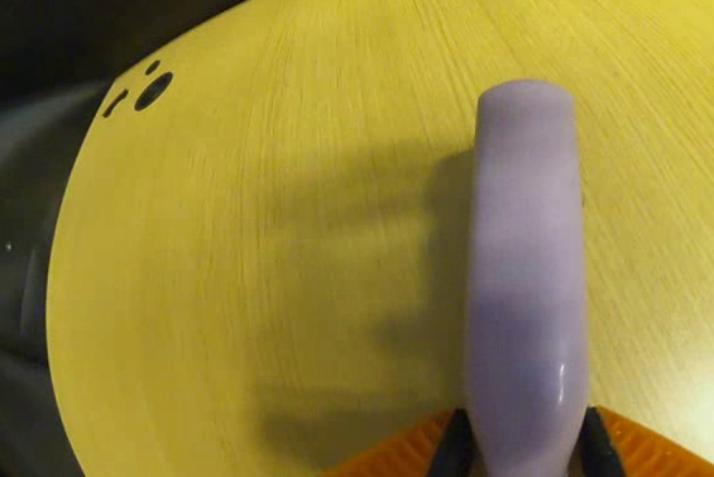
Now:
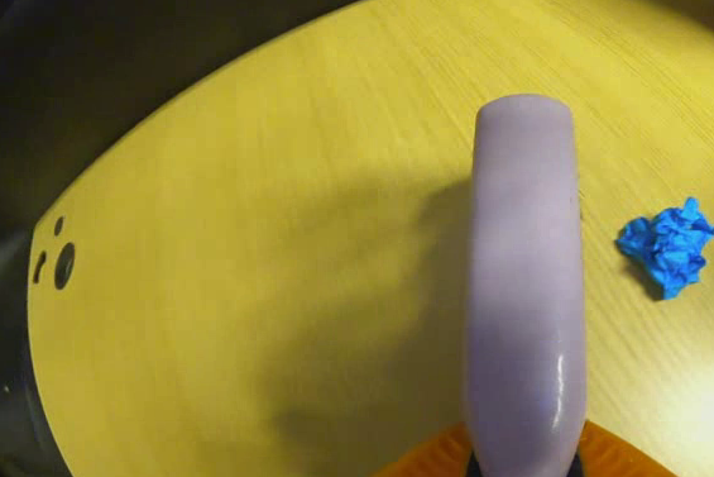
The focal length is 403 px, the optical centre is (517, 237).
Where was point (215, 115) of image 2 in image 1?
out of view
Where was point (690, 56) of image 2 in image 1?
out of view
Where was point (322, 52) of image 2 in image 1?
out of view
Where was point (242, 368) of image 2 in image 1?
[368, 124]
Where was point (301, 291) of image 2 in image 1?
[450, 70]
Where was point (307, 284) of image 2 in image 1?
[458, 66]
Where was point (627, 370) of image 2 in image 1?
out of view
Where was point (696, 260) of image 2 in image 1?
out of view
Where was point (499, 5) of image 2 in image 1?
out of view
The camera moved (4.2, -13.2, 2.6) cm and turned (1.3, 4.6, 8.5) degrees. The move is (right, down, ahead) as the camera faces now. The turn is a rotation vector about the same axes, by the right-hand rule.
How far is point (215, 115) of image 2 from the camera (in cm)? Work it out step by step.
Match in image 1: out of view, so can't triangulate
Depth by eye: about 25.8 cm
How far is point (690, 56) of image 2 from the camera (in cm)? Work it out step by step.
Match in image 1: out of view, so can't triangulate
Depth by eye: about 27.2 cm
